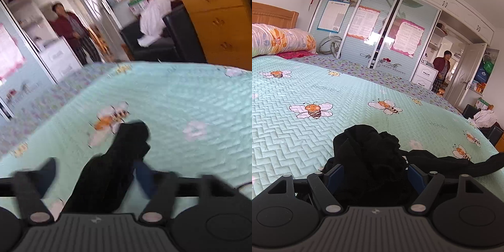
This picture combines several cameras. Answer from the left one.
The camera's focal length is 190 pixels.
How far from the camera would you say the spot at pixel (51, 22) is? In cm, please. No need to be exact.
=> 229 cm
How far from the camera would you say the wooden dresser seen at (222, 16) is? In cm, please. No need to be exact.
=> 81 cm
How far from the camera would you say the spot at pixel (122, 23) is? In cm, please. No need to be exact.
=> 223 cm
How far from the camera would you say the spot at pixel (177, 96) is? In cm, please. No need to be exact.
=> 45 cm
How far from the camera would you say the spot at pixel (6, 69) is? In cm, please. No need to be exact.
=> 188 cm
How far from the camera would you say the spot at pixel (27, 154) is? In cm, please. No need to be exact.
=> 65 cm
